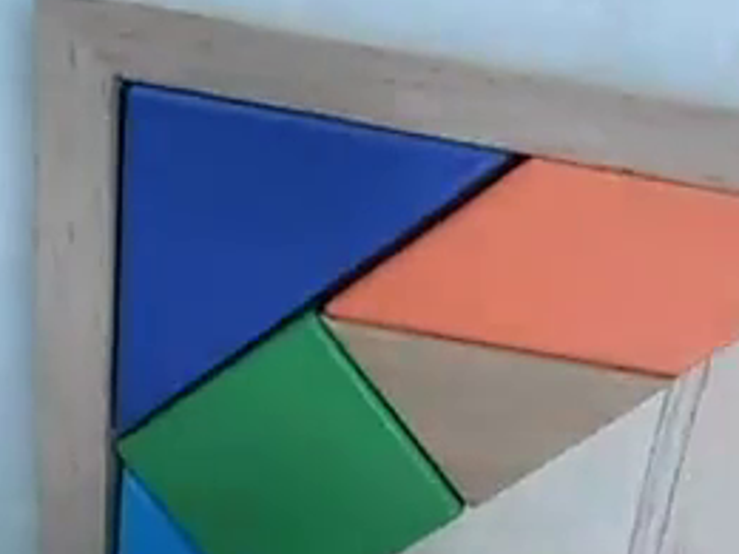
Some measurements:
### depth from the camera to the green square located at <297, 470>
Somewhere near 19 cm.

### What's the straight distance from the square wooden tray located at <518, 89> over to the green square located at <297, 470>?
Around 6 cm, point to point.

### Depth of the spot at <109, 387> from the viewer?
Somewhere near 20 cm.

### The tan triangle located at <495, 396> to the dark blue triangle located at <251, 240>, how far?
4 cm or so.

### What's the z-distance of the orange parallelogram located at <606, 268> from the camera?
Maybe 17 cm.

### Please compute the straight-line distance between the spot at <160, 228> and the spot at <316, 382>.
About 3 cm, straight-line.

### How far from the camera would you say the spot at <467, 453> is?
Roughly 18 cm.

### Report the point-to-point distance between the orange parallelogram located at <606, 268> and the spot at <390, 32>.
They're about 4 cm apart.

